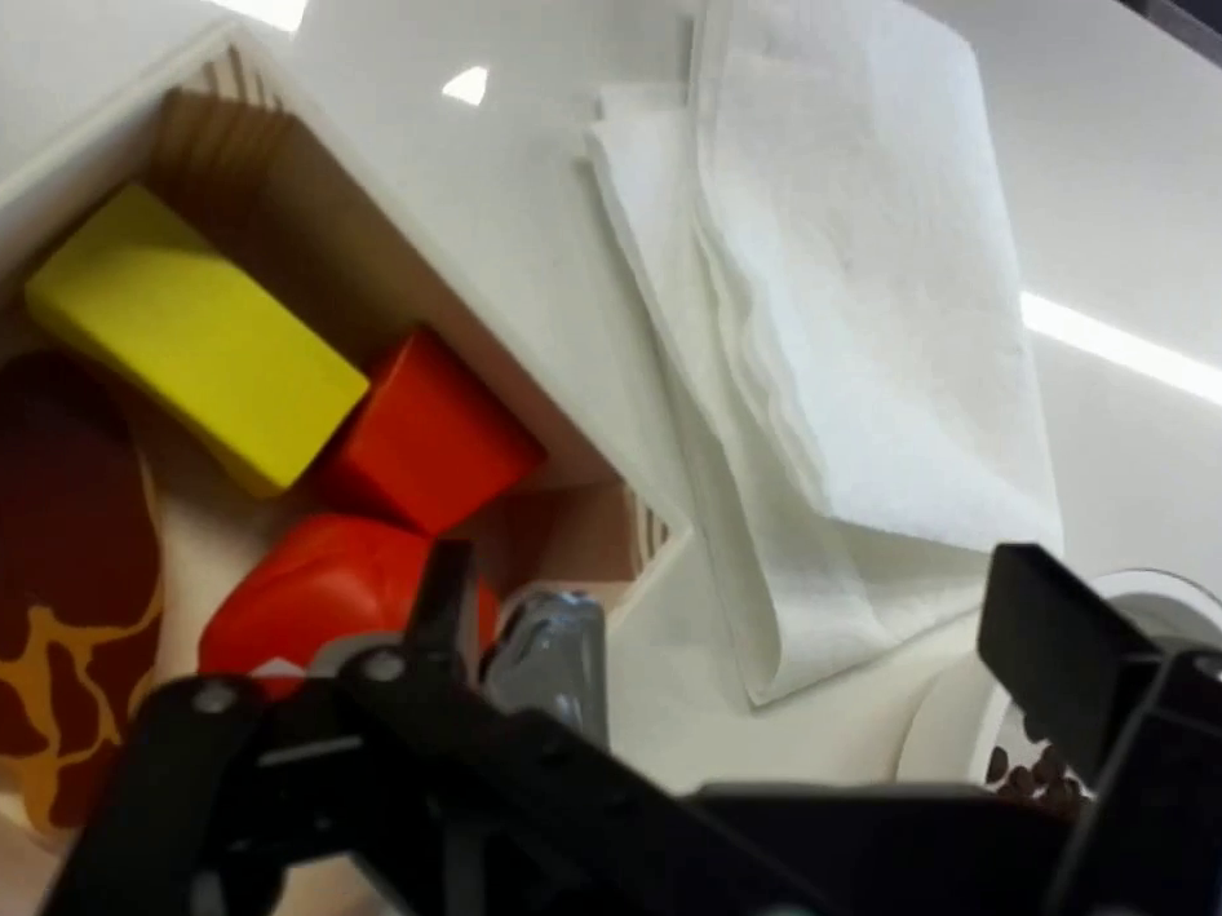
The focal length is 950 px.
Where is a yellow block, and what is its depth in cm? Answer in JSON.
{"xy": [136, 292], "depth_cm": 18.1}
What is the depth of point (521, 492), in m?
0.233
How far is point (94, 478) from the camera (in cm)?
19.2
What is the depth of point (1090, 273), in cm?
35.9
